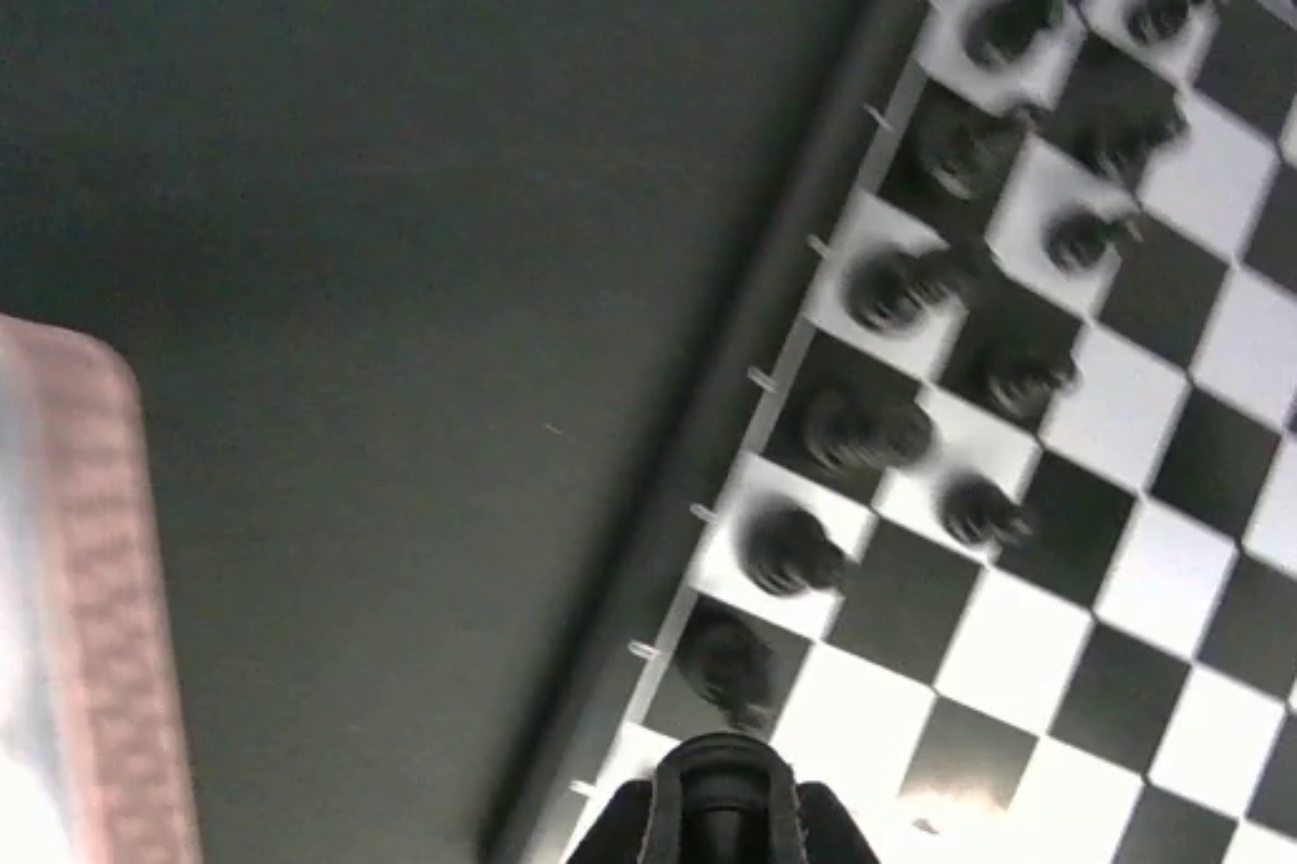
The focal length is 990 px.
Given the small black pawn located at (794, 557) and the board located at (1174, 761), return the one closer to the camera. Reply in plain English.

The small black pawn located at (794, 557) and the board located at (1174, 761) differ in depth, and the closer of them is the small black pawn.

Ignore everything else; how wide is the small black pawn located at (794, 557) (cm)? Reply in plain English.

The breadth of the small black pawn located at (794, 557) is about 2.1 centimetres.

